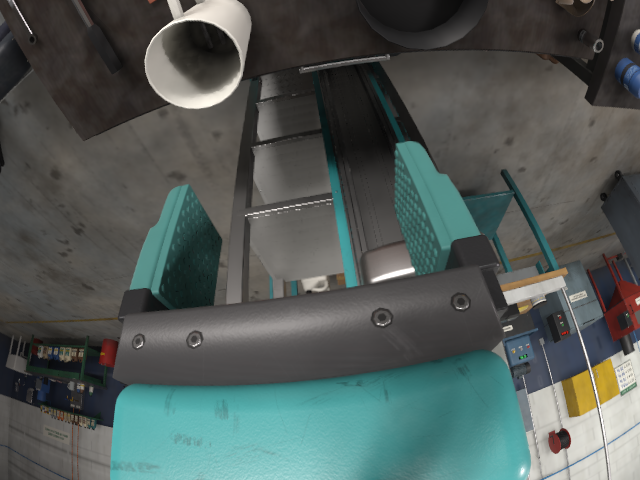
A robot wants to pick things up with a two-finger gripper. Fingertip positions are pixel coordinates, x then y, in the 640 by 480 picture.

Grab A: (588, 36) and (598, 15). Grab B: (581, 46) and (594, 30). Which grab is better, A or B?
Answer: B

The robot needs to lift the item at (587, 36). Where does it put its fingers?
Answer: [[583, 48], [593, 28]]

